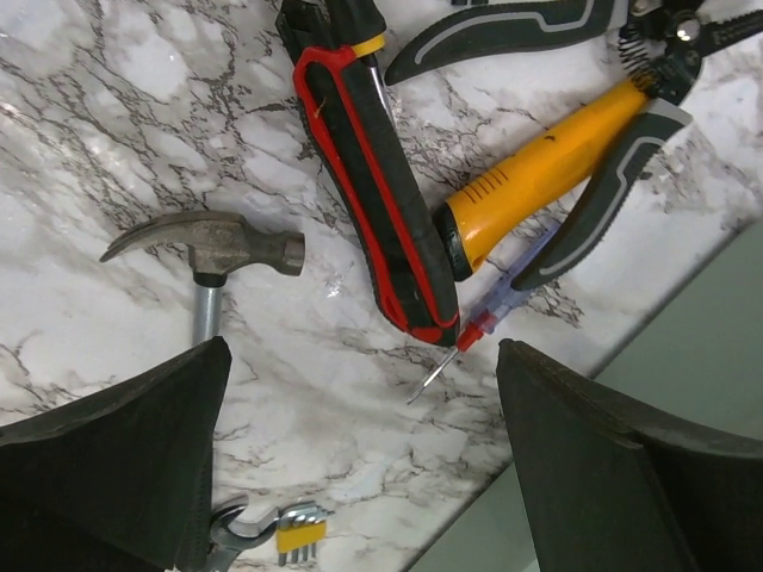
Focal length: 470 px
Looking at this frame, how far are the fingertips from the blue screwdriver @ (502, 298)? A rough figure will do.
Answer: 12 cm
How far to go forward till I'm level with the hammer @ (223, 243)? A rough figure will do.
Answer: 6 cm
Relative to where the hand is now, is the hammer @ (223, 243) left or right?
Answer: left
